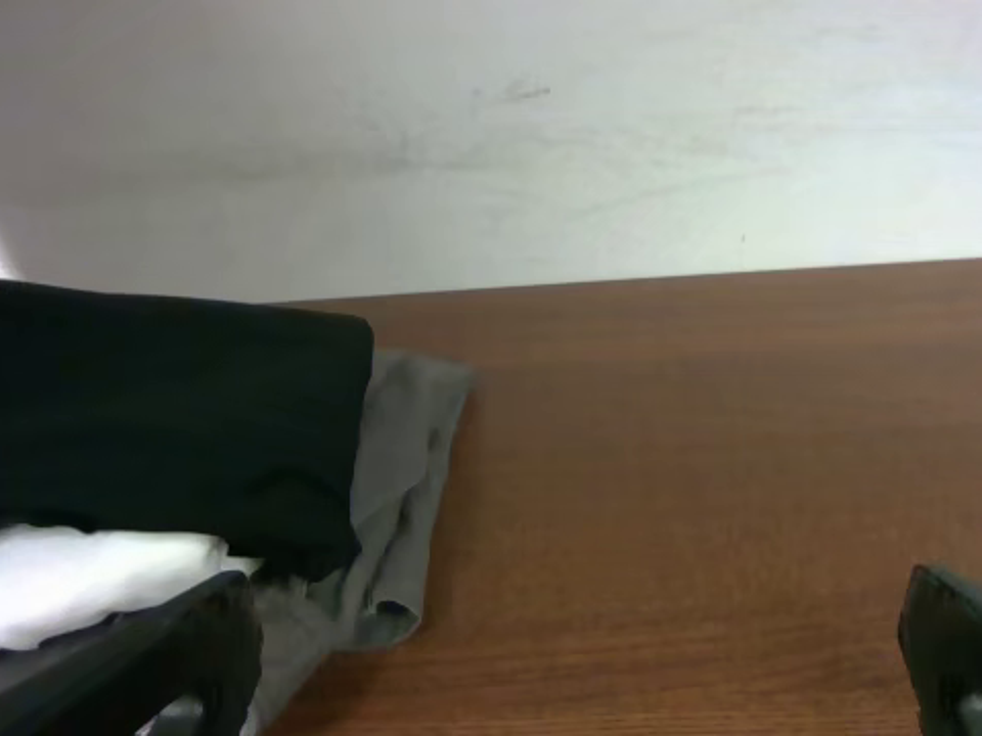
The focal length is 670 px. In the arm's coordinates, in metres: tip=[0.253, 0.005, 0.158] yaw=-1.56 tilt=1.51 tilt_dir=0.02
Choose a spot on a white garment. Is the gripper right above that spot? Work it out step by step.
White garment: pixel (43, 581)
Going straight down, the gripper lands: below the picture
Error right in the picture: about -0.202 m
Error up in the picture: about 0.102 m
Picture right, in the arm's axes = (cos(yaw), sin(yaw)) = (cos(-1.56), sin(-1.56)) = (0.011, -1.000)
Picture up, in the arm's axes = (-sin(yaw), cos(yaw)) = (1.000, 0.011)
Move = error right * picture right + error up * picture up = -0.202 * (0.011, -1.000) + 0.102 * (1.000, 0.011) = (0.100, 0.203) m
Goal = tip + move = (0.253, 0.005) + (0.100, 0.203) = (0.353, 0.208) m
Distance to move = sqrt(0.100^2 + 0.203^2) = 0.226 m
Lined up (within 0.02 m)? 0.226 >= 0.02, so no
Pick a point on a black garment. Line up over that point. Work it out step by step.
Black garment: pixel (140, 411)
Going straight down, the gripper lands: below the picture
Error right in the picture: about -0.192 m
Error up in the picture: about 0.166 m
Picture right, in the arm's axes = (cos(yaw), sin(yaw)) = (cos(-1.56), sin(-1.56)) = (0.011, -1.000)
Picture up, in the arm's axes = (-sin(yaw), cos(yaw)) = (1.000, 0.011)
Move = error right * picture right + error up * picture up = -0.192 * (0.011, -1.000) + 0.166 * (1.000, 0.011) = (0.164, 0.194) m
Goal = tip + move = (0.253, 0.005) + (0.164, 0.194) = (0.417, 0.199) m
Distance to move = sqrt(0.164^2 + 0.194^2) = 0.254 m
Lined up before the move (within 0.02 m)? 0.254 >= 0.02, so no
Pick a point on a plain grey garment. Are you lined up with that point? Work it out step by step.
Plain grey garment: pixel (352, 614)
Going straight down, the gripper lands: below the picture
Error right in the picture: about -0.106 m
Error up in the picture: about 0.122 m
Picture right, in the arm's axes = (cos(yaw), sin(yaw)) = (cos(-1.56), sin(-1.56)) = (0.011, -1.000)
Picture up, in the arm's axes = (-sin(yaw), cos(yaw)) = (1.000, 0.011)
Move = error right * picture right + error up * picture up = -0.106 * (0.011, -1.000) + 0.122 * (1.000, 0.011) = (0.121, 0.107) m
Goal = tip + move = (0.253, 0.005) + (0.121, 0.107) = (0.374, 0.112) m
Distance to move = sqrt(0.121^2 + 0.107^2) = 0.162 m
Lined up (within 0.02 m)? 0.162 >= 0.02, so no
